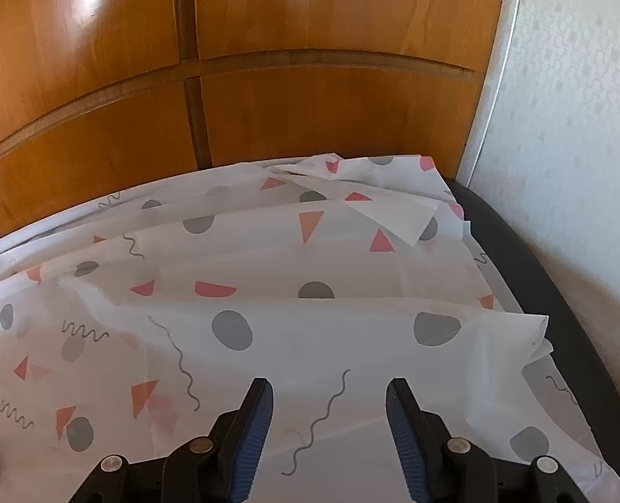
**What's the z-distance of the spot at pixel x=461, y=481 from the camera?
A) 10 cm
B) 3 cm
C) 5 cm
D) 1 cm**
C)

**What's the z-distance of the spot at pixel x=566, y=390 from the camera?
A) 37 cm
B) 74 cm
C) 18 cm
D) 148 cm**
C)

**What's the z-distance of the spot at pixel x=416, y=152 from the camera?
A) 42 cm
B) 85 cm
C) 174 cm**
A)

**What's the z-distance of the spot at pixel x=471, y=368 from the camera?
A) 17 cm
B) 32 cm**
A)

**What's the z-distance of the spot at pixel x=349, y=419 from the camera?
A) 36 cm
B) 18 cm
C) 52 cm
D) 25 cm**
B)

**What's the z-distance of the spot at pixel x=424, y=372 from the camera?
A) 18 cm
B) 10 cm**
A)

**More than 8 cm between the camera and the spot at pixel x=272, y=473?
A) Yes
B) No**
A)

